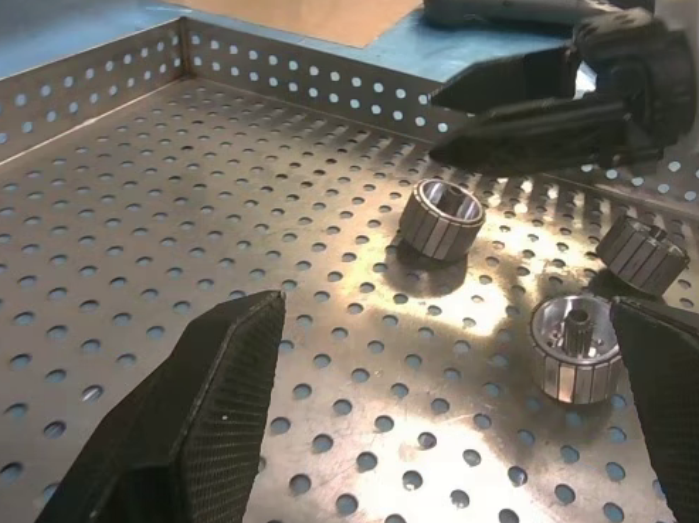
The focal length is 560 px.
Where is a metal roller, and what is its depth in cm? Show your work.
Pixel: (441, 221)
Opposite edges: (427, 256), (456, 186)
Size in the image = √((456 - 427)² + (256 - 186)²) = 76 px
Physical size ≈ 3.6 cm
Distance from the camera = focal length · physical size / size in the image = 560 · 3.6 / 76 = 26.5 cm
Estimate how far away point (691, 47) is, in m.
0.21
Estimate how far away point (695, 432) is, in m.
0.07
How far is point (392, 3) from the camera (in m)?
0.57
